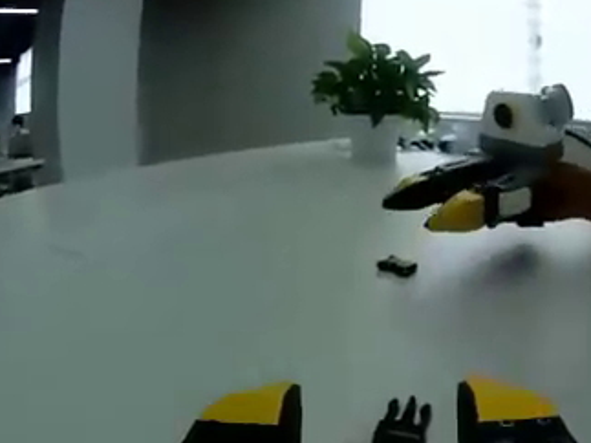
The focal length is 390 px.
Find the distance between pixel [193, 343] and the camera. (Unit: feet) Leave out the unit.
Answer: 0.7
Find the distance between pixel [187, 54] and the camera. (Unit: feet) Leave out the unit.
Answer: 10.3
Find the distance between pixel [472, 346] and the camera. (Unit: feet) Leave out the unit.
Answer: 0.6
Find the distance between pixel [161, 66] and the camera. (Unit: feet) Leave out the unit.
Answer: 10.9
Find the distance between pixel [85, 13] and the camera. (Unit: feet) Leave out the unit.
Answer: 7.0
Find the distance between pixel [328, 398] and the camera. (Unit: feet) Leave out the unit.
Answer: 0.5
